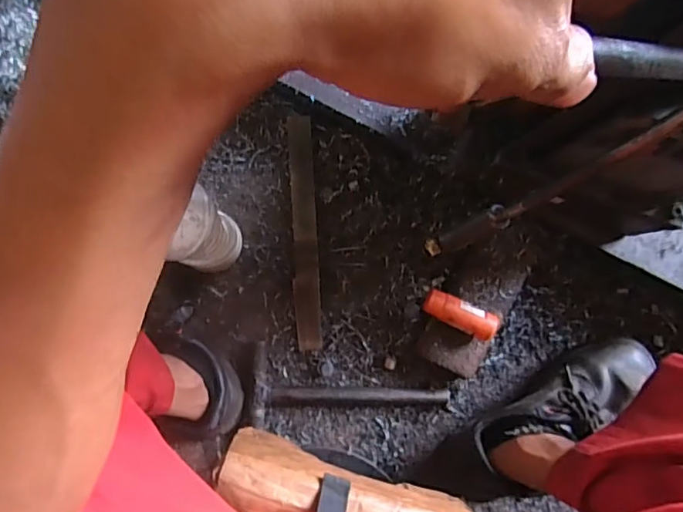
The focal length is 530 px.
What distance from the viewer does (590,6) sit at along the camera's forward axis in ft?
0.940

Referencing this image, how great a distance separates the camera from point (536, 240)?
0.704 m

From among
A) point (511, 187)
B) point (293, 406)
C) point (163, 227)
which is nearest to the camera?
point (163, 227)

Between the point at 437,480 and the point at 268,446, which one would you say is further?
the point at 437,480

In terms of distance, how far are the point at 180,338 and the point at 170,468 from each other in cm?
22.3

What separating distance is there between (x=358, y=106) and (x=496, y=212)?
10.58 inches

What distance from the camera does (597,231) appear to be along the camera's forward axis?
682 millimetres

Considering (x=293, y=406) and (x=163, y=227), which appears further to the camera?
(x=293, y=406)

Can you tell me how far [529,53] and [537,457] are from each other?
58.6 cm

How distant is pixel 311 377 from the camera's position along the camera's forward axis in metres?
0.724

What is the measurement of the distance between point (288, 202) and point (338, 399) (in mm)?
276

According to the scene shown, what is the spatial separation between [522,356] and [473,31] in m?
0.711

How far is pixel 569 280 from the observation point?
2.461 ft

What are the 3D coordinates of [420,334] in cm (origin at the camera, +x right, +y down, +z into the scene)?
(10.3, 10.3, 72.3)

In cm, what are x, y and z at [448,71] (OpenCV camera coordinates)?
(2.0, -3.6, 10.2)

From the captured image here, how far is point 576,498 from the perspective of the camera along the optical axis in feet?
1.837

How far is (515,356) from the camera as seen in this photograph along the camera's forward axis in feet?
2.456

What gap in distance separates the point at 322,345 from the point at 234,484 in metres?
0.270

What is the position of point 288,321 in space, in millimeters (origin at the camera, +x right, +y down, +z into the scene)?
(-73, 88, 722)

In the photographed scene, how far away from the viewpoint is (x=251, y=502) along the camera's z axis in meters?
0.471

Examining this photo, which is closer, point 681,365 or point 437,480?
point 681,365

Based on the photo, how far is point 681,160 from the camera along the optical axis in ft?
1.536

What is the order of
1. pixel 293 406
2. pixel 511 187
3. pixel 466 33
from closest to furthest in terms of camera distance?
pixel 466 33 < pixel 511 187 < pixel 293 406
